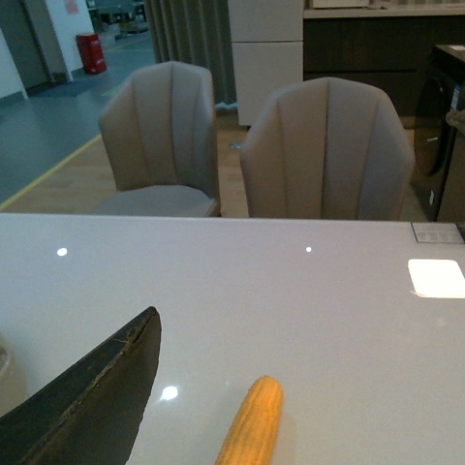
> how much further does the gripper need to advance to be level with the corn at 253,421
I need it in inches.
6.2 inches
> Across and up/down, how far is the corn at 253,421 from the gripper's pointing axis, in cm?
4.1 centimeters left, 27.3 centimeters down
